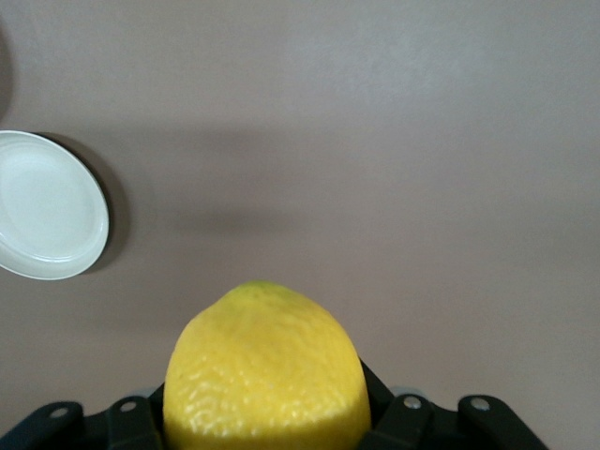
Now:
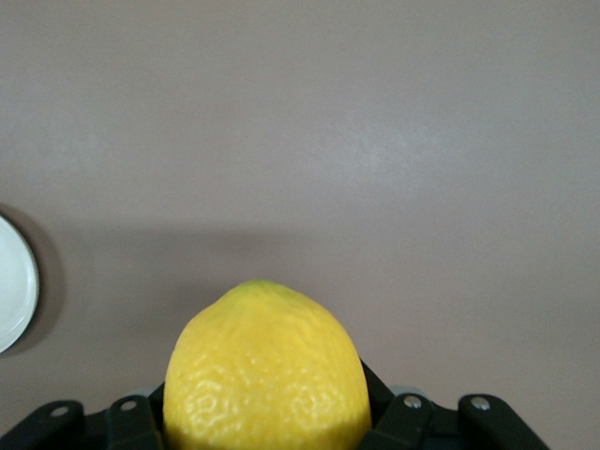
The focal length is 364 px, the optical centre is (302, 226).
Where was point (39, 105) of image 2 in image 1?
[80, 25]
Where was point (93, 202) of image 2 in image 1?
[148, 130]
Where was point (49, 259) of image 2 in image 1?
[111, 186]
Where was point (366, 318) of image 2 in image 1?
[412, 235]
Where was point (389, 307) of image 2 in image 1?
[435, 225]
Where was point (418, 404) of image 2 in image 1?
on the gripper
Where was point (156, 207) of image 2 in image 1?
[211, 133]
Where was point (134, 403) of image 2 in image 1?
on the gripper
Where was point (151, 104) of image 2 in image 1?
[199, 22]
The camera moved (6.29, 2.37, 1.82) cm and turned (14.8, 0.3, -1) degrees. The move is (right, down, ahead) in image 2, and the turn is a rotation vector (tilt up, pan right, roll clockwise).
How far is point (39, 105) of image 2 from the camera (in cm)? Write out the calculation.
In image 1: (80, 25)
Lens distortion: small
Corrected for the turn = (80, 25) rotated by (-14.8, -0.3, 1) degrees = (102, 131)
Disparity in x = 102 - 39 = 63 px
Pixels from centre = 102 - 302 = -200 px
Depth = (focal length * move right - pixels from centre * move ahead) / disparity = (364 * 6.29 - (-200) * 1.82) / 63 = (2289.56 - (-364)) / 63 = 2653.56 / 63 = 42.1 cm
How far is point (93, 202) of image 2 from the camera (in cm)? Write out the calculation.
In image 1: (148, 130)
Lens distortion: small
Corrected for the turn = (148, 130) rotated by (-14.8, -0.3, 1) degrees = (152, 223)
Disparity in x = 152 - 93 = 59 px
Pixels from centre = 152 - 302 = -150 px
Depth = (focal length * move right - pixels from centre * move ahead) / disparity = (364 * 6.29 - (-150) * 1.82) / 59 = (2289.56 - (-273)) / 59 = 2562.56 / 59 = 43.4 cm
